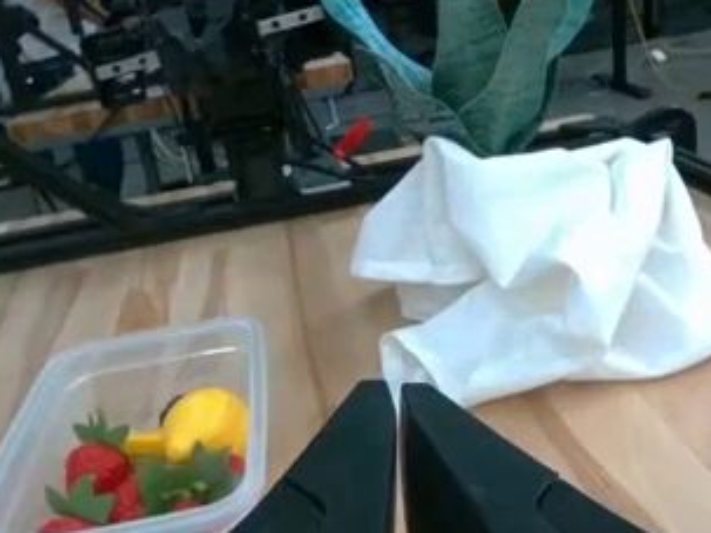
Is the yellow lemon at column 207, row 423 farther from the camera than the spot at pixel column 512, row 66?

Nope

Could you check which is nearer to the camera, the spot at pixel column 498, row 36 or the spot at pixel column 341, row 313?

The spot at pixel column 498, row 36

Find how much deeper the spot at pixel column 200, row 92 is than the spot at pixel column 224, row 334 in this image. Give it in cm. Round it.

24 centimeters

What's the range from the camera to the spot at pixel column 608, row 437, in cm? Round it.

36 centimeters

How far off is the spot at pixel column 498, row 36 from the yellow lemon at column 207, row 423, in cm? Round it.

25 centimeters

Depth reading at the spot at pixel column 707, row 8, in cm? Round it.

464 centimeters

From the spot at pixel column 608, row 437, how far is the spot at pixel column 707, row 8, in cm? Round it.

499 centimeters

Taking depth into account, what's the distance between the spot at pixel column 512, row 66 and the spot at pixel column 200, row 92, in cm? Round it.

33 centimeters

